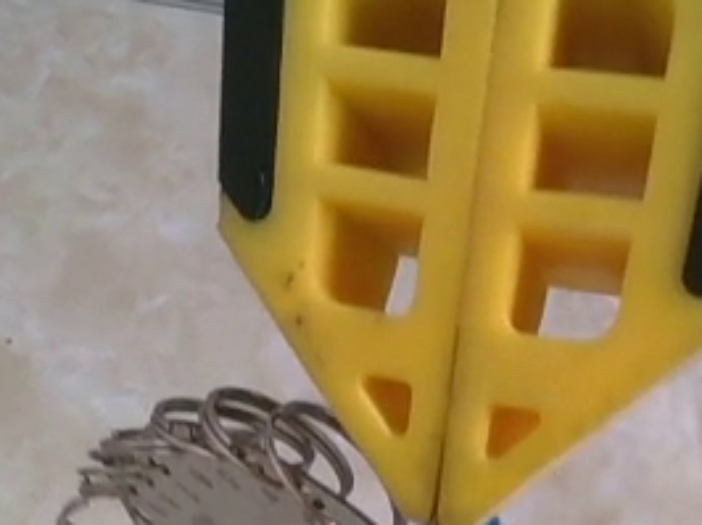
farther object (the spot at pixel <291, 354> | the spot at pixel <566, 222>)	The spot at pixel <291, 354>
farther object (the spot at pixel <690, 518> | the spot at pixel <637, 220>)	The spot at pixel <690, 518>
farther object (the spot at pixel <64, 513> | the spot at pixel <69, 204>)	The spot at pixel <69, 204>
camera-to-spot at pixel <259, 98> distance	100 millimeters
